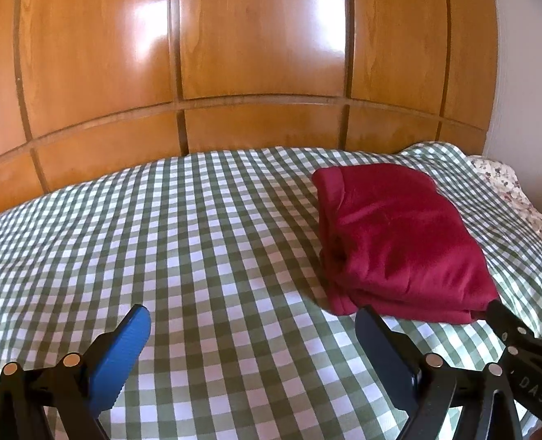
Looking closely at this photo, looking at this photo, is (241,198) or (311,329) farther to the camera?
(241,198)

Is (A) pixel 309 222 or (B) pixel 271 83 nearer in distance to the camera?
(A) pixel 309 222

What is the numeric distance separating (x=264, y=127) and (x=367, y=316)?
0.53 meters

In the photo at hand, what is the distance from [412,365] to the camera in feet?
0.20

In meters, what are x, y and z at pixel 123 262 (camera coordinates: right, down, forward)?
(-0.185, 0.051, 0.276)

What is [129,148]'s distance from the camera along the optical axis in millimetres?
492

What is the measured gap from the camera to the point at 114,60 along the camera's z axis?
0.37 metres

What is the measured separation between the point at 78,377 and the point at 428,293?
0.28m

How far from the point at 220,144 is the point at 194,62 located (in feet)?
0.66

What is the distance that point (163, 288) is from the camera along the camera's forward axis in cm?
24.5

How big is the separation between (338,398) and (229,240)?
21.8cm

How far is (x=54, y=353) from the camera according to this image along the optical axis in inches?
6.36

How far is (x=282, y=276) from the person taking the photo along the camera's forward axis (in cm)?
26.1

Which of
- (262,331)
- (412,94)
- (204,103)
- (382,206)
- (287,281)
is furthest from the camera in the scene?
(412,94)

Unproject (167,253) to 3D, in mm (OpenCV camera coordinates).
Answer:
(-127, 40, 291)

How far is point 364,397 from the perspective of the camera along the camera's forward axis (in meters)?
0.15

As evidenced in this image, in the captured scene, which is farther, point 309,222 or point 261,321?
point 309,222

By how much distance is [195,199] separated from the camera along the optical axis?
399 mm

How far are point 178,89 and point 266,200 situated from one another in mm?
314

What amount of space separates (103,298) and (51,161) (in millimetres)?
460

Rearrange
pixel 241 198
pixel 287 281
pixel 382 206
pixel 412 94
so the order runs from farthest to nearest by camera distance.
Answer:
1. pixel 412 94
2. pixel 241 198
3. pixel 382 206
4. pixel 287 281

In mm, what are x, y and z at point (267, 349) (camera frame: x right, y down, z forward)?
(-1, 107, 189)

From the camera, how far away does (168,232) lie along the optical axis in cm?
32.7
